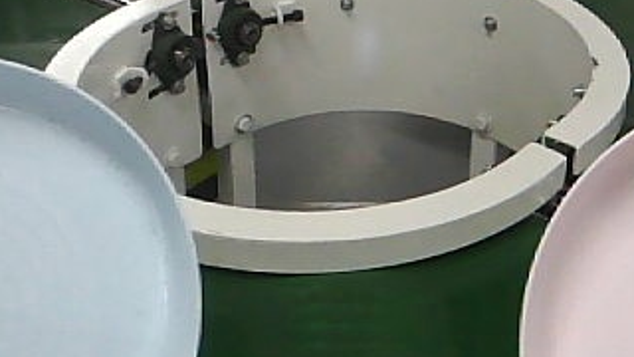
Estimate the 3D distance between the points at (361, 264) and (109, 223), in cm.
44.4
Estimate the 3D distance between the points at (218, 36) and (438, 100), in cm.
32.5
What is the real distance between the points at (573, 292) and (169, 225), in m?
0.15
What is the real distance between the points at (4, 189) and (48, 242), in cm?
2.6
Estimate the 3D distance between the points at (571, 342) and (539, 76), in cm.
88.7
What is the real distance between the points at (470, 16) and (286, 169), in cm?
112.7
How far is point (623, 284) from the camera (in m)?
0.35
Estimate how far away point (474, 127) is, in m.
1.34
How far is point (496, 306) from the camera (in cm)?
76.2
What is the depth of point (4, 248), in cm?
35.2
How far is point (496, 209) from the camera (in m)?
0.82
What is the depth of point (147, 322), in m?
0.35
